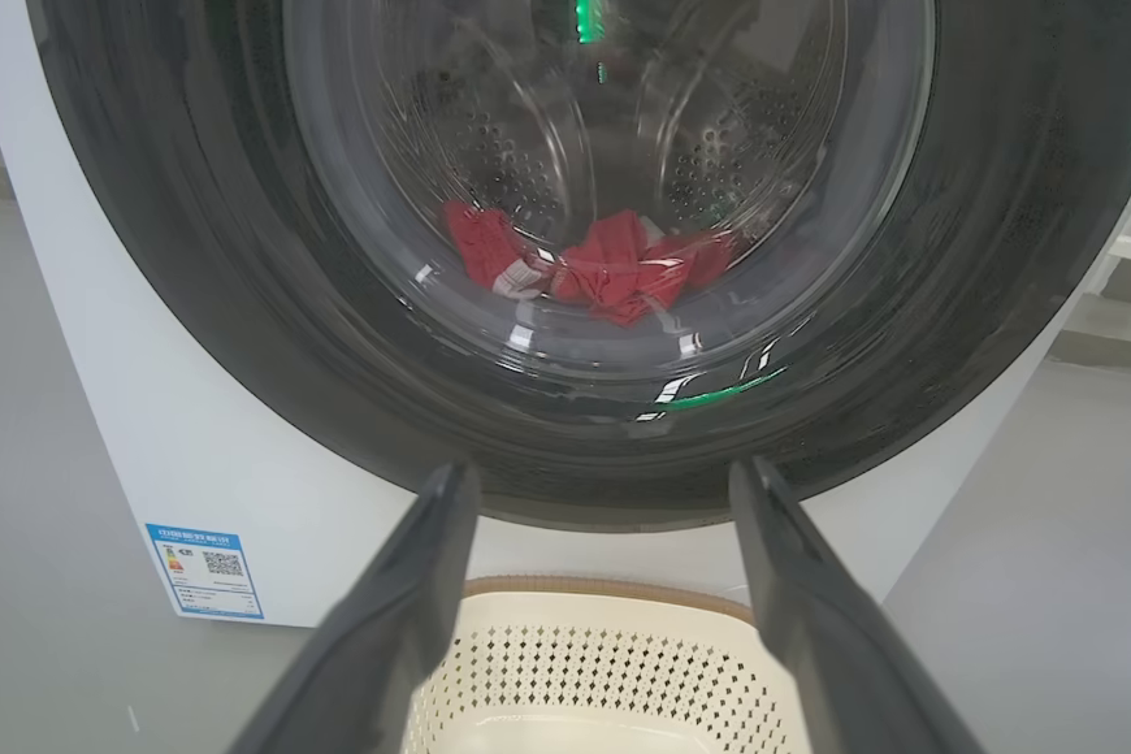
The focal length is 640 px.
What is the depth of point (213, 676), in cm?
49.7
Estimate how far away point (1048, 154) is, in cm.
30.4
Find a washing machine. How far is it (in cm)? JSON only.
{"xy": [443, 234], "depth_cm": 39.8}
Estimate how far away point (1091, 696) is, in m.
0.70
